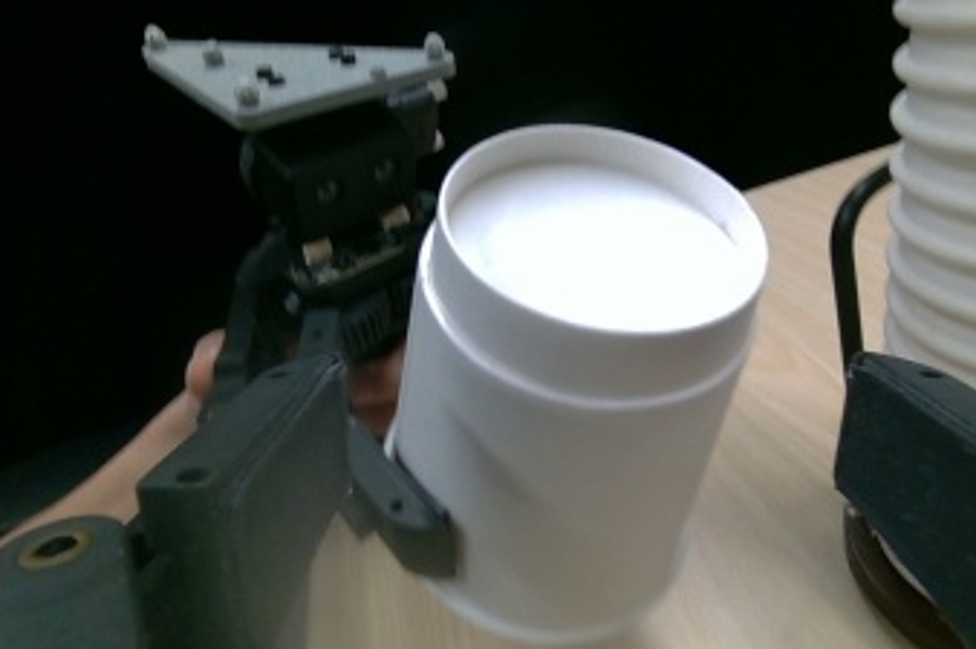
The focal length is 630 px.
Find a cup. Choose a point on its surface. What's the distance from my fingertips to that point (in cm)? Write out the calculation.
Where the fingertips would meet: at (585, 393), depth ≈ 11.2 cm
Cup: at (593, 258), depth ≈ 11.0 cm
Ahead = object depth - fingertip depth = 11.0 - 11.2 = -0.2 cm
Right of the fingertips ≈ 0.1 cm
Down from the fingertips ≈ -2.4 cm
Distance = √(ahead² + right² + down²) = √((-0.2)² + 0.1² + (-2.4)²) = 2.4 cm
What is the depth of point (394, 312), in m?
0.197
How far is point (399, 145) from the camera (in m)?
0.188
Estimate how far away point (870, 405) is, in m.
0.087
